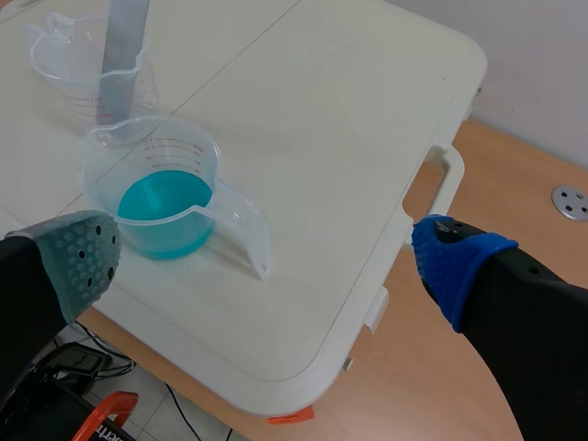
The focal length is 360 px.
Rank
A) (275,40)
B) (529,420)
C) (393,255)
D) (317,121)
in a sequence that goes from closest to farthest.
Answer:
(529,420), (393,255), (317,121), (275,40)

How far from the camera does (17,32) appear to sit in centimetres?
41.5

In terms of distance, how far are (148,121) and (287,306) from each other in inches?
7.37

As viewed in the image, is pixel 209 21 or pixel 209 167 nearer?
pixel 209 167

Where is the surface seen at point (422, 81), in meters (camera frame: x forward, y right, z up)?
(0.462, 0.159, 0.178)

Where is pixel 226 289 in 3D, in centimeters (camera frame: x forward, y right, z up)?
(30.4, -6.1, -6.0)

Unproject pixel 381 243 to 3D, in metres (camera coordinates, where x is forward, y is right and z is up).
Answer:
(0.348, 0.080, -0.023)

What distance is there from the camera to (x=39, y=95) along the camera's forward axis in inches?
14.83

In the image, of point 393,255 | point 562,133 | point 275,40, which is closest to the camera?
point 393,255

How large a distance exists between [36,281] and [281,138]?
0.33 metres

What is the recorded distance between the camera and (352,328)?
1.000 feet

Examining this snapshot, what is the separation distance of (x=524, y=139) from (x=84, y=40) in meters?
0.78

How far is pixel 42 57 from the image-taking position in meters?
0.31

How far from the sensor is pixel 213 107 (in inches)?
15.62

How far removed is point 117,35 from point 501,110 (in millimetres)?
697

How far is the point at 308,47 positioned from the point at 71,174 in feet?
1.04

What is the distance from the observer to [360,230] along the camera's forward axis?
350 millimetres

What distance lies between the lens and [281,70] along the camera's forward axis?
437 mm

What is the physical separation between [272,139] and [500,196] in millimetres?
482

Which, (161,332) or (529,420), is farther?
(161,332)

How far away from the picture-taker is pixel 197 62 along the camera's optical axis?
42.6 cm

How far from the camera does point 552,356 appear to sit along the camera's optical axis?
66 millimetres

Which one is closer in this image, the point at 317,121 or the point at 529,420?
the point at 529,420
